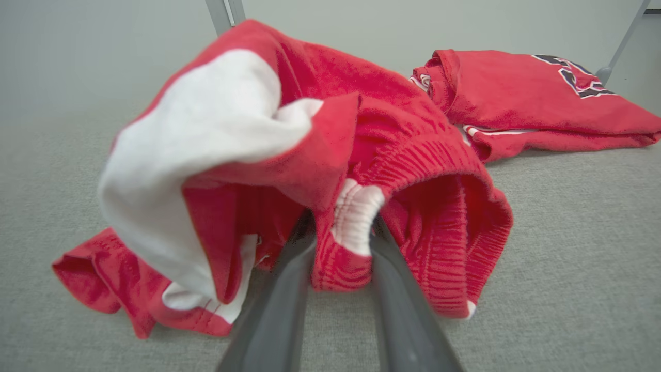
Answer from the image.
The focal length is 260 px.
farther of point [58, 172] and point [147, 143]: point [58, 172]
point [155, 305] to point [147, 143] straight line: 8 cm
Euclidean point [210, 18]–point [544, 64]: 65 cm
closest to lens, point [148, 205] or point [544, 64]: point [148, 205]
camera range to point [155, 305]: 11 cm
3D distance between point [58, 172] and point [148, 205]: 29 cm
